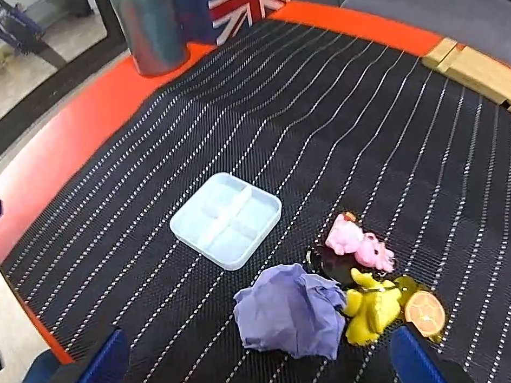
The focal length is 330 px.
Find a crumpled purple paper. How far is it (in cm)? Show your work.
Position in the image: (291, 312)
Edges: (234, 308), (340, 313)
Apparent size = sqrt((340 - 234)^2 + (313 - 308)^2) = 106 px
Actual size: about 5.0 cm
Distance from the camera = focal length * actual size / apparent size = 330 * 5.0 / 106 = 15.6 cm
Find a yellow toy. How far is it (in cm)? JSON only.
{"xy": [372, 312], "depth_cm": 16.0}
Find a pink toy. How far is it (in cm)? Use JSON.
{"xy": [354, 242], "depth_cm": 18.4}
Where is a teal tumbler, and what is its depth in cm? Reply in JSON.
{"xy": [145, 9], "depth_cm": 27.1}
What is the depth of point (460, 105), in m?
0.262
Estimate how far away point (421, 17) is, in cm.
45.2
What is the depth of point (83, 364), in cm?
8.4
